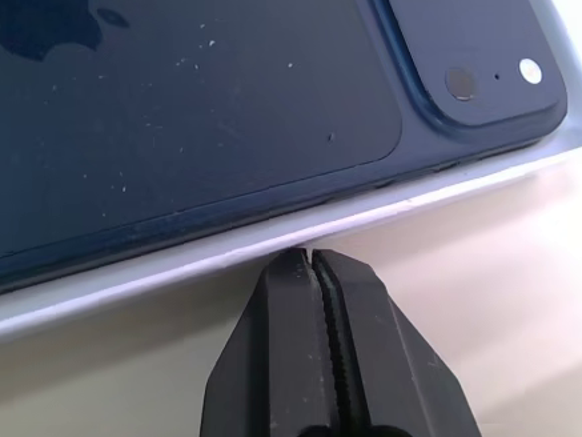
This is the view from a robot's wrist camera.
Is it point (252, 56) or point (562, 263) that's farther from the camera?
point (562, 263)
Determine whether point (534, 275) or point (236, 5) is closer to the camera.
point (236, 5)
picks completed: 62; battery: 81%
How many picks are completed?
62 picks
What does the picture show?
A close-up of a dark blue phone lying face down on a light-coloured ledge, with black gripper jaws below it.
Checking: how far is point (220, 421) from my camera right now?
~5.9 centimeters
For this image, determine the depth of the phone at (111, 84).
~8.1 centimeters
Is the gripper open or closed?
The gripper is closed or very nearly closed.
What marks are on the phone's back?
Small pale specks and a dark apple logo
